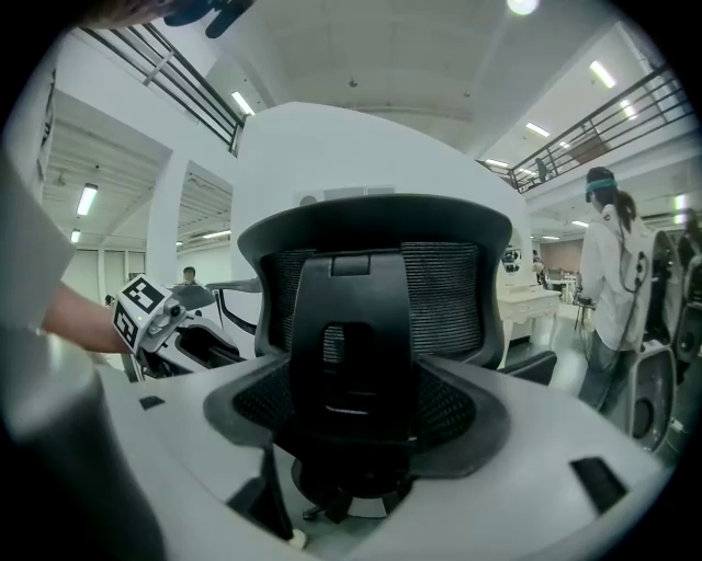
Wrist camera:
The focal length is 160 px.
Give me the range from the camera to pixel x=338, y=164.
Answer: It's 160cm away.
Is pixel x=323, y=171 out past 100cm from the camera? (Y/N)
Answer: Y.
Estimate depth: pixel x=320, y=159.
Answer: 162cm.
